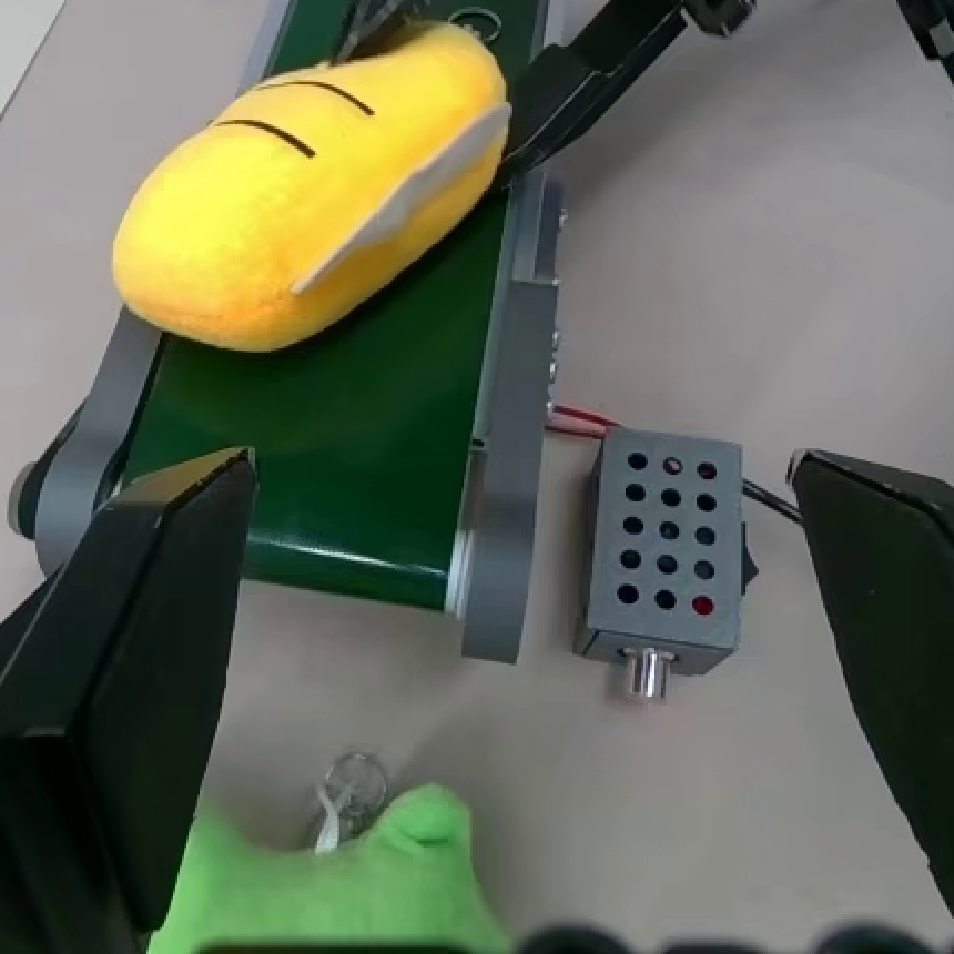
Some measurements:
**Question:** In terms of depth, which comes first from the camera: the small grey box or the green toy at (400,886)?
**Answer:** the green toy

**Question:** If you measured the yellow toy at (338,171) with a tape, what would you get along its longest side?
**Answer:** approximately 10.7 centimetres

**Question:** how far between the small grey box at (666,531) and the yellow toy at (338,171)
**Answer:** approximately 12.9 centimetres

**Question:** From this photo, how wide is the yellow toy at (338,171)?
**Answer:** approximately 5.5 centimetres

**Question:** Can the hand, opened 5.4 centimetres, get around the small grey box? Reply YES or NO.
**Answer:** YES

